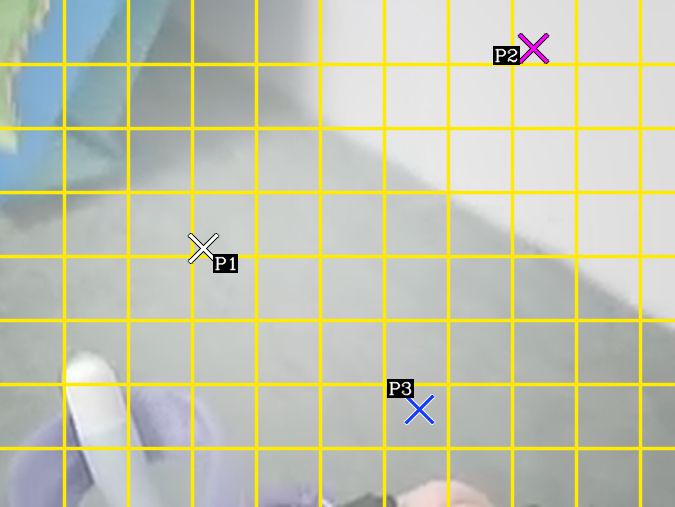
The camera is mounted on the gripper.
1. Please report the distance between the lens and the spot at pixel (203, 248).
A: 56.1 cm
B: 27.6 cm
A
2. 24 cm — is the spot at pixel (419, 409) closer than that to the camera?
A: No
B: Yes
A
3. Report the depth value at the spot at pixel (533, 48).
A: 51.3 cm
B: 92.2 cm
A
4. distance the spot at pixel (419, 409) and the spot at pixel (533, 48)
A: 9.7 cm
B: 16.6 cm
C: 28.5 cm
B
